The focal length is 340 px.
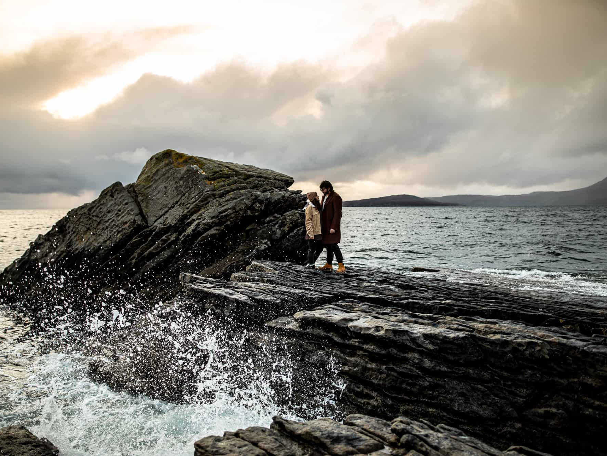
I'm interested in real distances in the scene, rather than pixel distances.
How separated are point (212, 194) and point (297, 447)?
44.1 feet

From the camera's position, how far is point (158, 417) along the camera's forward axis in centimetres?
796

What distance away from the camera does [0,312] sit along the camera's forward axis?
59.0 ft

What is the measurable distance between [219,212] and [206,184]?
203 centimetres

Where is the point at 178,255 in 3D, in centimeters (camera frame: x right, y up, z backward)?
(-591, -128, -1615)

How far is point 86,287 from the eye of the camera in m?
17.8

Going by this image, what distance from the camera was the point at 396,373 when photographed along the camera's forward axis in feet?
22.9

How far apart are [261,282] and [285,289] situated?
156 centimetres

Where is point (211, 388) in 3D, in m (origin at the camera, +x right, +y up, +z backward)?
(-2.32, -4.06, -8.64)

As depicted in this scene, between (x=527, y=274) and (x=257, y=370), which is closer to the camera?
(x=257, y=370)

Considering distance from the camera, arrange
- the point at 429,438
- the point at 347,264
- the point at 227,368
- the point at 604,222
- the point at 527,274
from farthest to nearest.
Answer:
the point at 604,222, the point at 347,264, the point at 527,274, the point at 227,368, the point at 429,438

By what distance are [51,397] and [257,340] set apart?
5801 mm

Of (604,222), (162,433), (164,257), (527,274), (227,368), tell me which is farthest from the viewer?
(604,222)

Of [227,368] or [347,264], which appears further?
[347,264]

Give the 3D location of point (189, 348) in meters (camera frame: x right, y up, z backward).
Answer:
(-3.27, -3.44, -9.79)

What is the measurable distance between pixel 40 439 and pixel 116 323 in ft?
30.4

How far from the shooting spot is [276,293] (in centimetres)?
1020

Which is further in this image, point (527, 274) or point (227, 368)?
point (527, 274)

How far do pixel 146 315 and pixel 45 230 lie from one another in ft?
268

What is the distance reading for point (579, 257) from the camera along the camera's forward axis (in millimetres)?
29193

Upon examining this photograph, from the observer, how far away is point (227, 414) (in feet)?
25.9

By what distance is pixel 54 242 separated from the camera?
785 inches

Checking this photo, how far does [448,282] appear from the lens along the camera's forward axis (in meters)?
13.7
